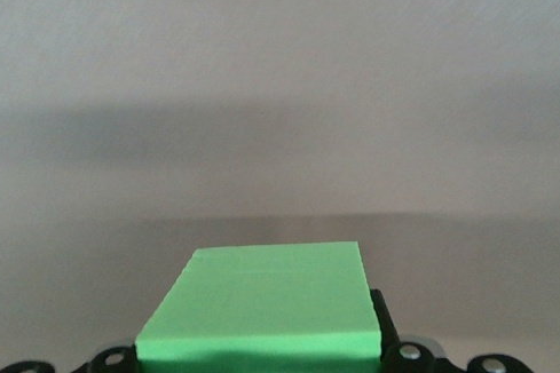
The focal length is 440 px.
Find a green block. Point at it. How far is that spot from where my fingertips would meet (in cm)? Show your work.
Where the fingertips would meet: at (275, 307), depth ~ 16.4 cm
Green block: at (265, 332), depth ~ 10.6 cm
Forward = object depth - fingertip depth = 10.6 - 16.4 = -5.8 cm
Right of the fingertips ~ 0.1 cm
Down from the fingertips ~ -1.5 cm
Distance = sqrt(forward**2 + right**2 + down**2) = sqrt((-5.8)**2 + 0.1**2 + (-1.5)**2) = 6.0 cm
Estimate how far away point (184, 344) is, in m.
0.10
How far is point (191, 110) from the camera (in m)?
0.22
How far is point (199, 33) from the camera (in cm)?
21.0
